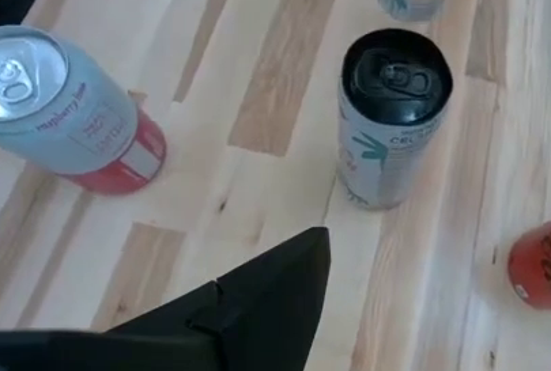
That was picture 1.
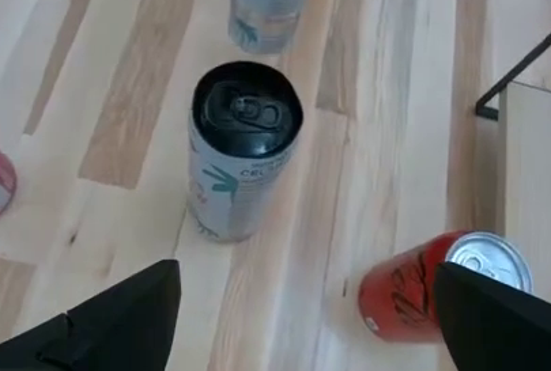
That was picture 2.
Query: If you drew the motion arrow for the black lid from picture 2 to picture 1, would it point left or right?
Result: right
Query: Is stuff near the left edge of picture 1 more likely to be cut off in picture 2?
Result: yes
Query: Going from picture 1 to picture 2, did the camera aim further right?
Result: yes
